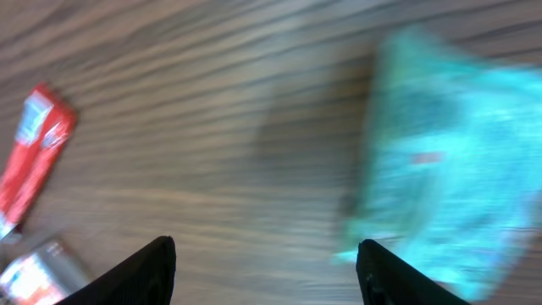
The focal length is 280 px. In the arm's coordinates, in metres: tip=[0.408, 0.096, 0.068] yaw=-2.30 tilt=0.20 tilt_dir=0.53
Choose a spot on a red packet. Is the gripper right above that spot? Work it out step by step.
Red packet: pixel (47, 119)
Where the gripper would land: (293, 165)
Offset right in the image ≈ -0.167 m
Offset up in the image ≈ 0.020 m
Image right, in the arm's axes = (cos(yaw), sin(yaw)) = (cos(-2.30), sin(-2.30)) = (-0.666, -0.746)
Image up, in the arm's axes = (-sin(yaw), cos(yaw)) = (0.746, -0.666)
Move = offset right × image right + offset up × image up = -0.167 × (-0.666, -0.746) + 0.020 × (0.746, -0.666) = (0.126, 0.111) m
Goal = tip + move = (0.408, 0.096) + (0.126, 0.111) = (0.534, 0.207) m
Distance to move = √(0.126² + 0.111²) = 0.168 m
Lined up (within 0.02 m)? 0.168 ≥ 0.02, so no
